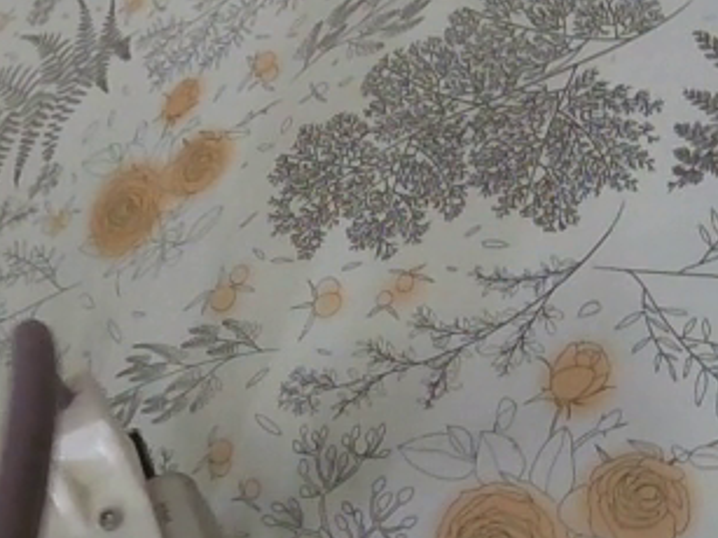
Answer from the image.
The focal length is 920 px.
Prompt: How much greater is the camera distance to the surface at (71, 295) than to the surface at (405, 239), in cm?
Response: 7.1

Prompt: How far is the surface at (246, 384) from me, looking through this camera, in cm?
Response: 33.5

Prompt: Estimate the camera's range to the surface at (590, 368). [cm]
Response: 28.0

